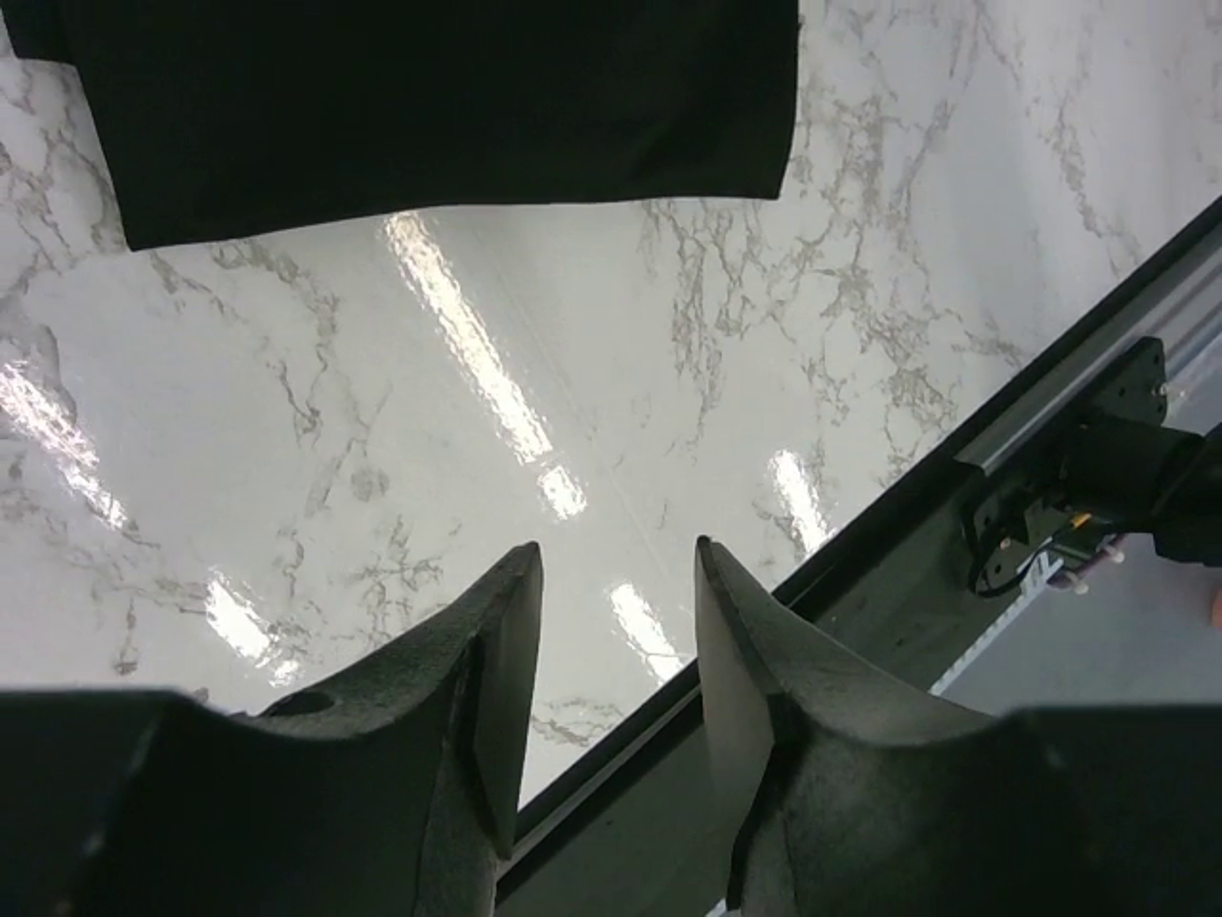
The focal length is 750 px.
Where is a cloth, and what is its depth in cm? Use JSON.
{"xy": [260, 115], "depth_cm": 21.1}
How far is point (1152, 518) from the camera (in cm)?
41.1
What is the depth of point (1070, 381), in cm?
46.0
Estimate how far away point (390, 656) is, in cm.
8.9
